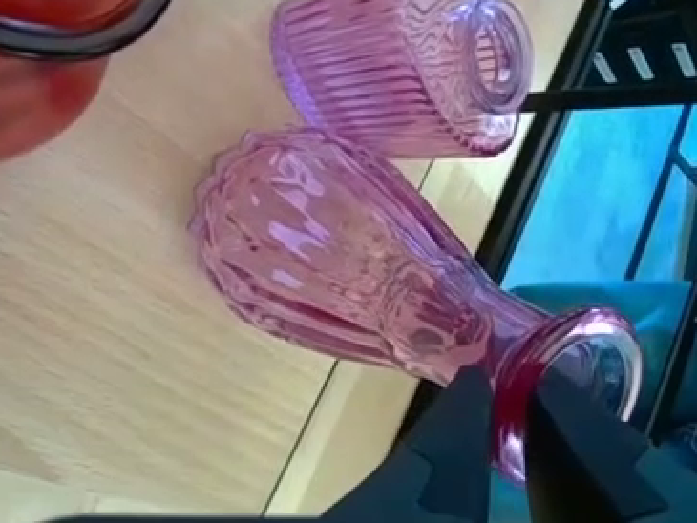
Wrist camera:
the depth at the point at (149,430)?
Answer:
0.212 meters
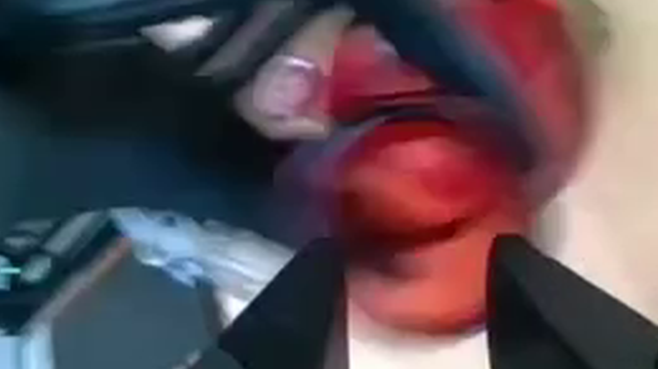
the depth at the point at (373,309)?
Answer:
0.128 meters
